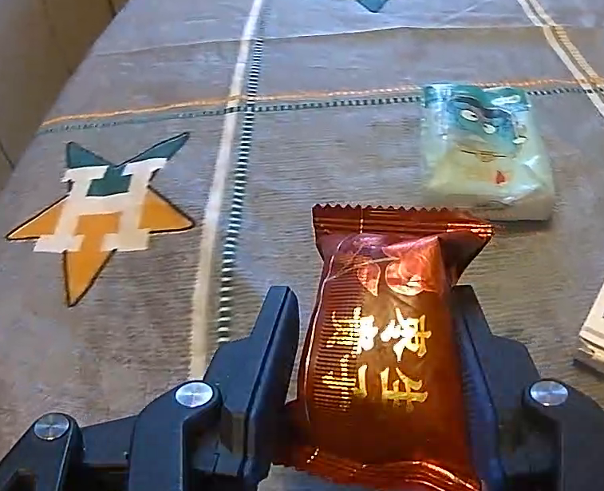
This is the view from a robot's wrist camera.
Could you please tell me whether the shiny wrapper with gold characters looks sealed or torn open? Sealed shut
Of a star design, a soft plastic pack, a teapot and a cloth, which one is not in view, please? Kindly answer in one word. Teapot
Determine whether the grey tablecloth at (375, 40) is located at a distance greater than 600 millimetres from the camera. no
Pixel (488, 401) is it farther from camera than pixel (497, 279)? no
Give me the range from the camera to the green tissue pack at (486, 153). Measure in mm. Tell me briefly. Roughly 190 millimetres from the viewpoint.
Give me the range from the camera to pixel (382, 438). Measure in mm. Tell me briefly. Approximately 93 millimetres.
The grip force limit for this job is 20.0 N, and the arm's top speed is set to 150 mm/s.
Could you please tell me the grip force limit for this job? The grip force limit is 20.0 N.
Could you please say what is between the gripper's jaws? A shiny reddish-brown wrapped packet
